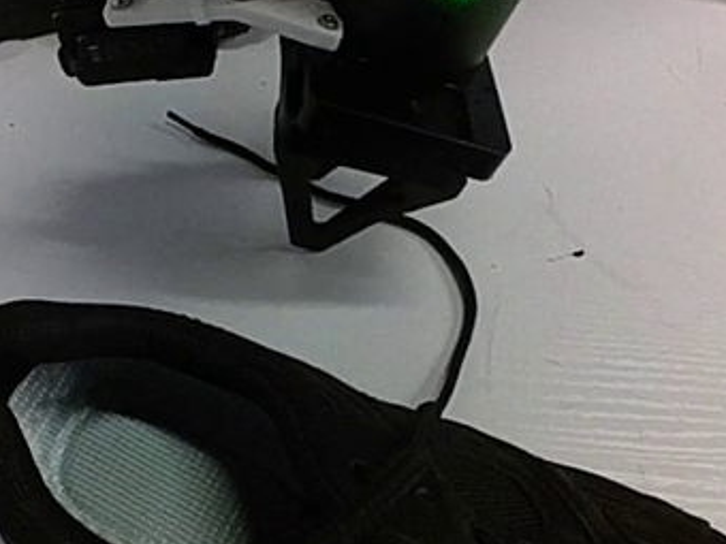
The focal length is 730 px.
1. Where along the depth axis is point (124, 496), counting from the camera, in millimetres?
185mm
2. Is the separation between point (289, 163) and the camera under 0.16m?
No
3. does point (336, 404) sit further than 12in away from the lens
No
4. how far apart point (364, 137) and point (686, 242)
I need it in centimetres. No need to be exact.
17cm
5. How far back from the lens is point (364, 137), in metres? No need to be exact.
0.21m
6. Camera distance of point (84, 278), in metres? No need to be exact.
0.29m
